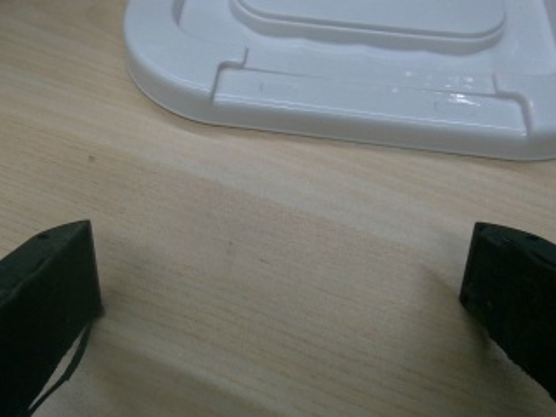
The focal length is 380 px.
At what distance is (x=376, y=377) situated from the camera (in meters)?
0.09

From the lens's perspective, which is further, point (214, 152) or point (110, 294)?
point (214, 152)

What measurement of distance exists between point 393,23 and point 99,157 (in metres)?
0.11

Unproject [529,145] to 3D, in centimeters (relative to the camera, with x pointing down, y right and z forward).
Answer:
(-1.9, 7.4, 11.8)

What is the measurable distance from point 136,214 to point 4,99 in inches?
2.65

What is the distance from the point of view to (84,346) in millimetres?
88

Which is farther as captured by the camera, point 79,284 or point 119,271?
point 119,271

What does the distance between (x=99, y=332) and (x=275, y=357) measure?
44 millimetres

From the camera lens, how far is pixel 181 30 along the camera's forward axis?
123 mm

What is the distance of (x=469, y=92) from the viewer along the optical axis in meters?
0.12

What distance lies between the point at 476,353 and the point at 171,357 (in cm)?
7.4

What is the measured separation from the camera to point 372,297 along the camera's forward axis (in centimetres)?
9.9

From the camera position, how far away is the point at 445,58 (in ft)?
0.44

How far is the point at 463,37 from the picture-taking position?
0.13 meters

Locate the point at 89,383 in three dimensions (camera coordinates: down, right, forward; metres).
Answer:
(0.041, -0.044, 0.084)

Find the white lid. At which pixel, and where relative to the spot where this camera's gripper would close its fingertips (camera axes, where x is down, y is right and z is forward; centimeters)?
[365,59], offset (-5.7, 3.1, 1.9)

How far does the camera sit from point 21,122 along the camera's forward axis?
0.12 m

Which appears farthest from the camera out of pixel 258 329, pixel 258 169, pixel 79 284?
pixel 258 169
